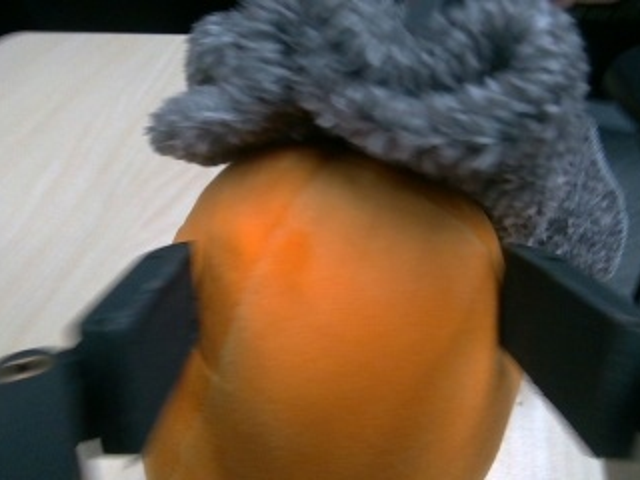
If you measured from the camera, would the ball seen at (345,321) or the surface at (573,447) be closer? Reply in plain English.
Should be the ball seen at (345,321).
If you measured from the camera, would the surface at (97,91) or the surface at (365,371) be closer? Reply in plain English.
Should be the surface at (365,371).
If you measured from the camera, would the surface at (119,257) or the surface at (533,367) be closer? Reply in plain English.
Should be the surface at (533,367).
